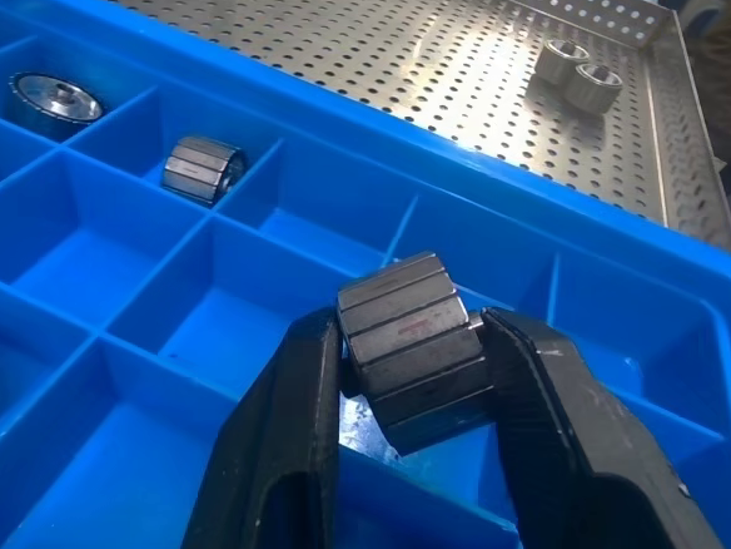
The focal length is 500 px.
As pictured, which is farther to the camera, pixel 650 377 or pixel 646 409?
pixel 650 377

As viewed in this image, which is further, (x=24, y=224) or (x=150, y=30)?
(x=150, y=30)

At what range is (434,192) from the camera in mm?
176

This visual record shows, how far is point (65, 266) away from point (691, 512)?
182mm

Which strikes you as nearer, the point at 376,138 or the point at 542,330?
the point at 542,330

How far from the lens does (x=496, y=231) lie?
0.18m

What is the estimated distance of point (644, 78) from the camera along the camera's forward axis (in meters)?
0.46

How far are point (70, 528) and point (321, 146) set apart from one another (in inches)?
5.47

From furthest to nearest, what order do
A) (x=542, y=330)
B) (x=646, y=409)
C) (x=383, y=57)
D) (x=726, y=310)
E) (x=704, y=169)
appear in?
(x=383, y=57), (x=704, y=169), (x=726, y=310), (x=646, y=409), (x=542, y=330)

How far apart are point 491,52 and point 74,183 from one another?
0.35 metres

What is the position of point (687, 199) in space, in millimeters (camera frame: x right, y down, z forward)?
(197, -45, 302)

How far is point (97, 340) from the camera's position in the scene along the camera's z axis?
4.80 inches

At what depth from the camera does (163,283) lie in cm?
14.3

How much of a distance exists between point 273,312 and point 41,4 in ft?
0.48

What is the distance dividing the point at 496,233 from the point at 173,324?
115 mm

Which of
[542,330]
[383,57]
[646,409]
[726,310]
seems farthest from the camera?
[383,57]

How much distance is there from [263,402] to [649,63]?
55.0cm

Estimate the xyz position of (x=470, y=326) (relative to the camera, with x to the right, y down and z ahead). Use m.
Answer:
(0.018, 0.009, 0.086)

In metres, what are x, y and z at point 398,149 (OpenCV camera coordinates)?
(0.011, -0.043, 0.173)

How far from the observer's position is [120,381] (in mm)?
133

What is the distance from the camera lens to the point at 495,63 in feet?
1.30

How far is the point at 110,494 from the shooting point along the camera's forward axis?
128 mm

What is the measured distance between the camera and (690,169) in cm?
31.3
